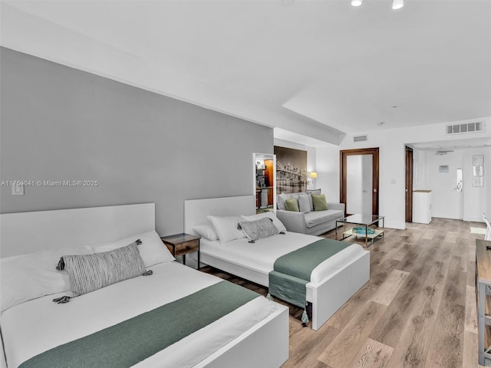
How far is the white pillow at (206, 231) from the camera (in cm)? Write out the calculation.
Opposite edges: (192, 228), (218, 237)
Real size ≈ 37.2 cm
Size in the image = sqrt((218 - 192)^2 + (237 - 228)^2) = 28 px
Focal length ≈ 250 px
Distance = focal length * real size / size in the image = 250 * 37.2 / 28 = 332.1 cm
